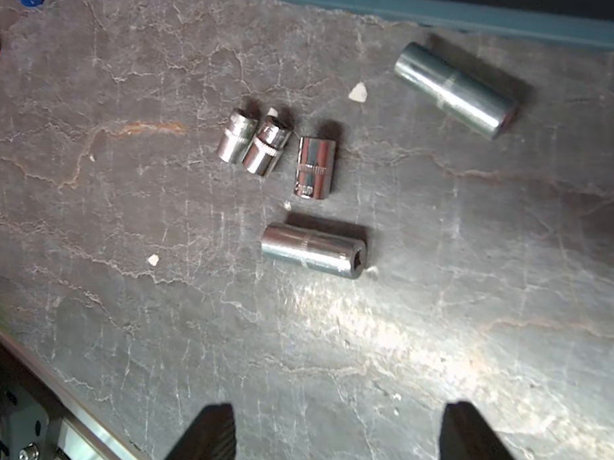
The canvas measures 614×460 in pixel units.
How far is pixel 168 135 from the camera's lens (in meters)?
0.264

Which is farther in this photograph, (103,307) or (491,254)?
(103,307)

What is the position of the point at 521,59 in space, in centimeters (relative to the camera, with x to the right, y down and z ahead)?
(8.3, -6.2, 16.4)

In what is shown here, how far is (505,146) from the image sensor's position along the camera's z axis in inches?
6.75

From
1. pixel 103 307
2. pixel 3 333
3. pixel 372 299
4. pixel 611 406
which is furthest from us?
pixel 3 333

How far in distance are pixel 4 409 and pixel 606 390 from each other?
39.3 centimetres

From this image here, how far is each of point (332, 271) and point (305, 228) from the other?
0.079ft

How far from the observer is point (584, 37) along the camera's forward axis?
0.099 meters

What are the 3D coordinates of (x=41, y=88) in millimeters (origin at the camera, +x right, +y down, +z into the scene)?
(-189, -96, 323)

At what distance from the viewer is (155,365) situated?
0.288 meters

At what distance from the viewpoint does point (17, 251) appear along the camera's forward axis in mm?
355

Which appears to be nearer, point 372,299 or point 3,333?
point 372,299

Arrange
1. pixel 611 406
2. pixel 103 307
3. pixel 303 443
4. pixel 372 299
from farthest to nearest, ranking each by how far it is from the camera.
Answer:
1. pixel 103 307
2. pixel 303 443
3. pixel 372 299
4. pixel 611 406

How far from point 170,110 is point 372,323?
0.523 ft

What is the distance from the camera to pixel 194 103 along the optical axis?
251mm

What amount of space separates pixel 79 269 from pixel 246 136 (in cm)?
17.0

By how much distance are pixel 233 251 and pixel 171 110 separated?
0.284ft

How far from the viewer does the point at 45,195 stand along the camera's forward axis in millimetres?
332

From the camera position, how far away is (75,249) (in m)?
0.319

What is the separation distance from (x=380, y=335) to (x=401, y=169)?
71 millimetres

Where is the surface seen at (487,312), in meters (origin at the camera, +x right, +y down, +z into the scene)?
(0.074, 0.030, 0.184)

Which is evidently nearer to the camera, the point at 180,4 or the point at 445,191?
the point at 445,191

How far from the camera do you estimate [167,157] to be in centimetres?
26.5
